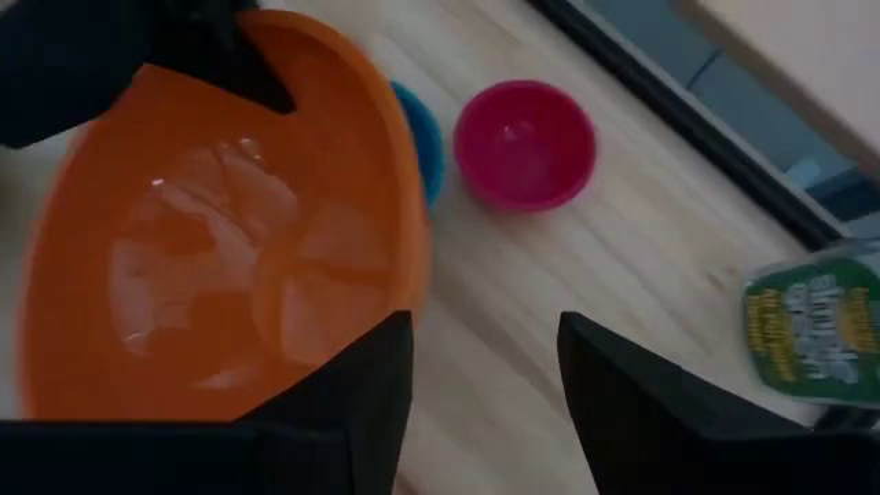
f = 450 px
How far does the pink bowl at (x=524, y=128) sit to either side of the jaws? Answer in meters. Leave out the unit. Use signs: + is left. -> -0.059
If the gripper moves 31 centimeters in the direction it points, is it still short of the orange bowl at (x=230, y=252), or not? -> Nope
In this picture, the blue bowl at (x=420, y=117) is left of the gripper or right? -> left
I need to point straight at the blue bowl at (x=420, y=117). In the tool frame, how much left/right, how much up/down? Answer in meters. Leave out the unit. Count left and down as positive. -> (0.031, -0.030)
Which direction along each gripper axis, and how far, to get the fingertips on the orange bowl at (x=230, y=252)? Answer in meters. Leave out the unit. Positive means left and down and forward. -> (0.134, 0.035, 0.143)
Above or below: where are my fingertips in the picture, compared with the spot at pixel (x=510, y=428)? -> Above
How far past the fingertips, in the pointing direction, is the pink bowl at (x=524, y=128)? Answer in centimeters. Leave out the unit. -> 31.2
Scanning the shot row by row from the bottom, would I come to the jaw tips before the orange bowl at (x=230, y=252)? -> Yep
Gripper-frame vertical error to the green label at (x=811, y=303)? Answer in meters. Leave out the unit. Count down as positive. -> 0.082
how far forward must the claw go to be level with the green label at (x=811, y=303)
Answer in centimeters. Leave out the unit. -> 17.2
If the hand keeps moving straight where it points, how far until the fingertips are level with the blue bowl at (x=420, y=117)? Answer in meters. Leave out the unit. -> 0.273
